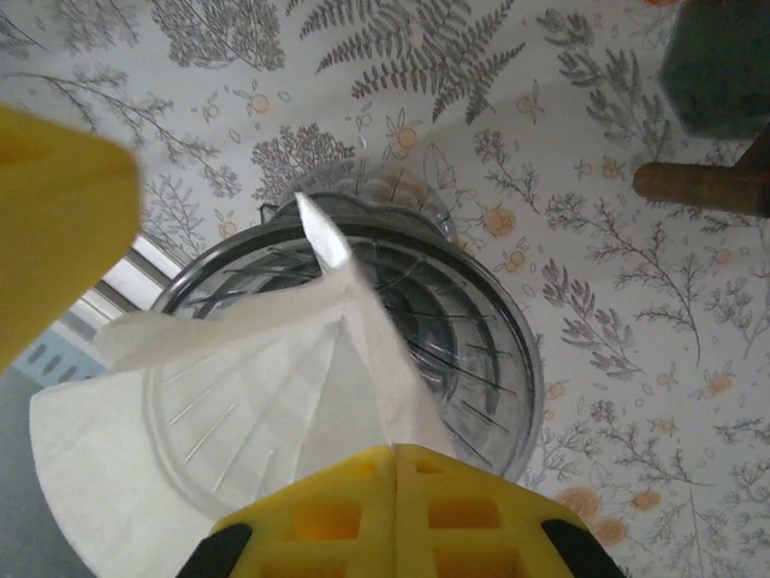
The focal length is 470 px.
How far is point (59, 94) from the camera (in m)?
0.247
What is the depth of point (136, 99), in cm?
24.9
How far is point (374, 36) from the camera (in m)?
0.243
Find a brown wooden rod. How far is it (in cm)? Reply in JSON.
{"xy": [710, 187], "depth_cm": 20.7}
